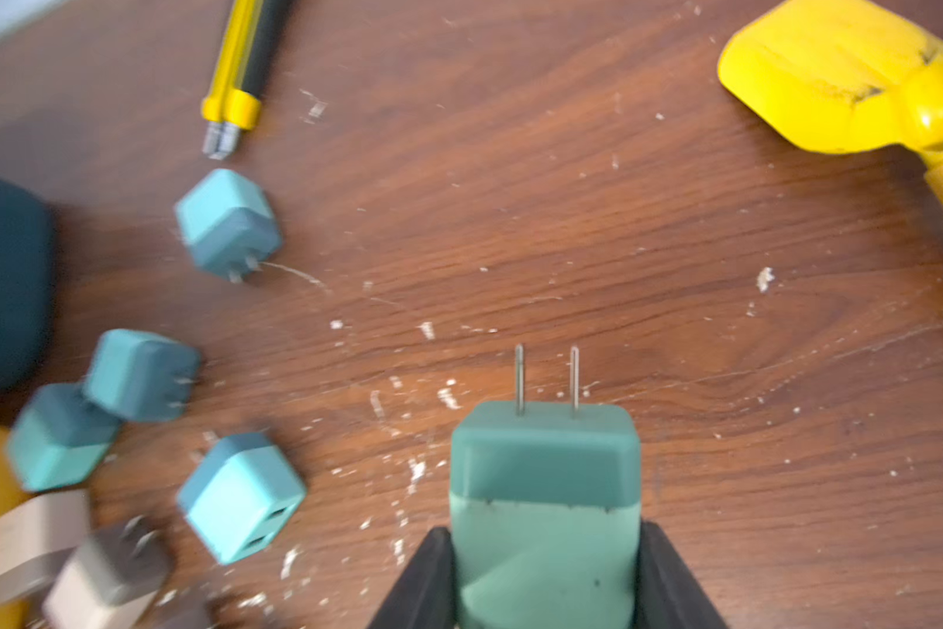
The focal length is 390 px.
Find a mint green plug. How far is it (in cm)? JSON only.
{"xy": [544, 471], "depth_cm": 8.1}
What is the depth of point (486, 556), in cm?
8.3
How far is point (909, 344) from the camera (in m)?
0.164
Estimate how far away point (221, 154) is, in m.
0.275
